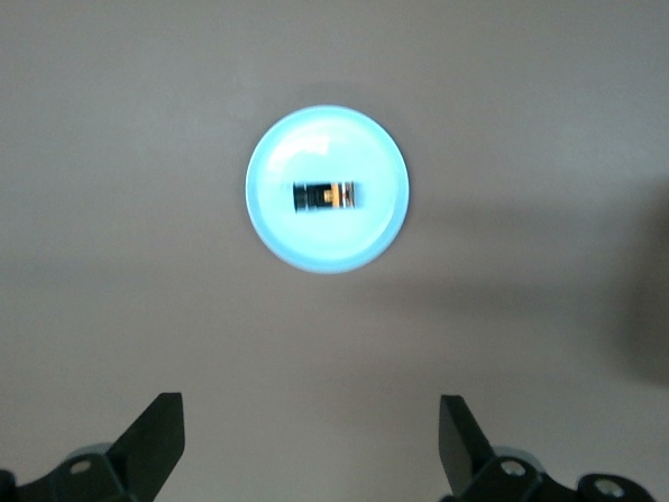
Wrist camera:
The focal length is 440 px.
[request] What's the spatial distance between the surface at <429, 119> and the surface at <377, 98>?
a) 6.3 cm
b) 3.1 cm
c) 4.4 cm
d) 9.1 cm
[reply] a
[request] The surface at <117, 80> — depth?
a) 19.9 cm
b) 50.1 cm
c) 31.6 cm
d) 79.4 cm
[reply] b
[request] What's the camera's distance to the surface at <16, 312>?
a) 213.1 cm
b) 136.5 cm
c) 87.4 cm
d) 56.0 cm
[reply] d
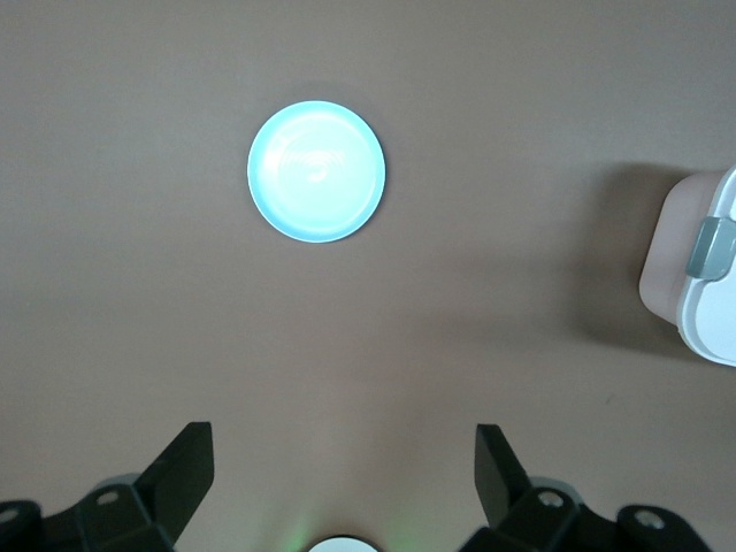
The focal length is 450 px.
[request] What's the spatial distance between the surface at <455, 492> and the surface at <475, 363>?
a) 21.6 cm
b) 56.2 cm
c) 13.4 cm
d) 34.8 cm
[reply] a
[request] The surface at <105, 150> — depth?
a) 131.5 cm
b) 61.6 cm
c) 13.5 cm
d) 28.9 cm
[reply] b
[request] What's the camera's distance to the surface at <499, 399>?
a) 158.2 cm
b) 243.6 cm
c) 102.7 cm
d) 66.7 cm
[reply] d
